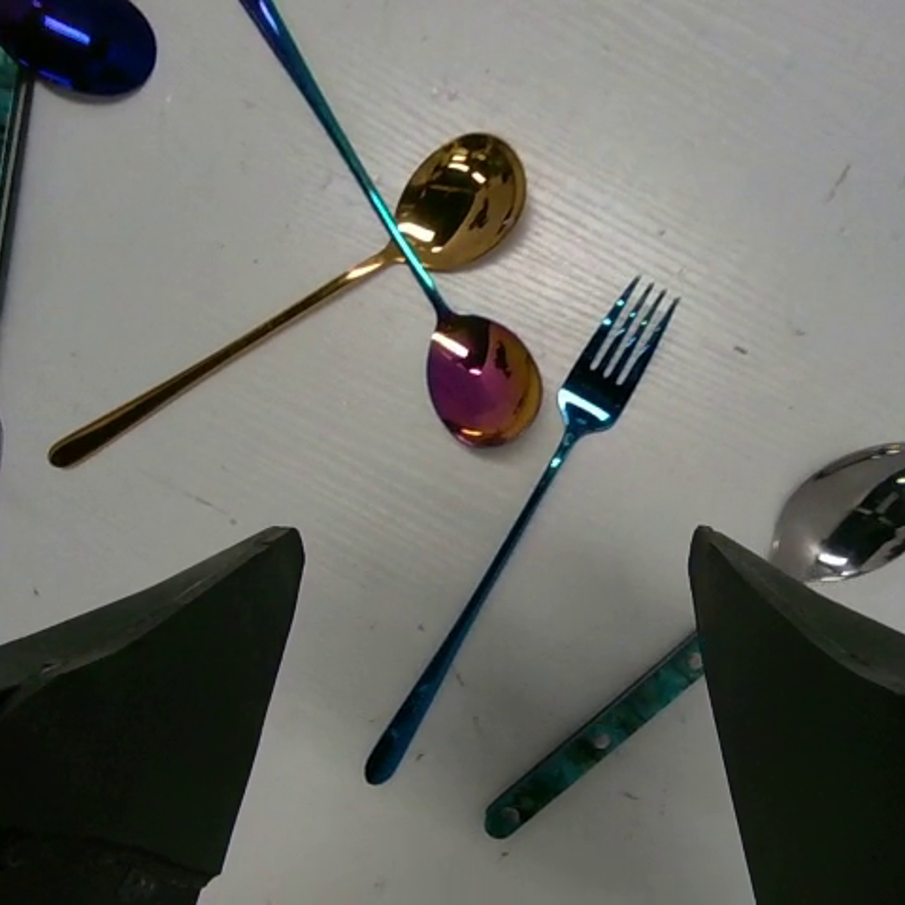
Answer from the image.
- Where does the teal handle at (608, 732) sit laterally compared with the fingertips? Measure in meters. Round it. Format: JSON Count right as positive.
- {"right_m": 0.04}
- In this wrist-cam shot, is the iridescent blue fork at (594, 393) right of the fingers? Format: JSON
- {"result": true}
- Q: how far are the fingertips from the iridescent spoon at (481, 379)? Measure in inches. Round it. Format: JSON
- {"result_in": 4}
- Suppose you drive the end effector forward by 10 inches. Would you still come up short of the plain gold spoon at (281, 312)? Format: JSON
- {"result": false}
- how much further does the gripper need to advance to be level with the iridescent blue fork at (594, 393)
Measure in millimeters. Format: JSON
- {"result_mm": 111}
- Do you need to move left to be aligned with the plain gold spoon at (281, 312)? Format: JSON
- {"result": true}
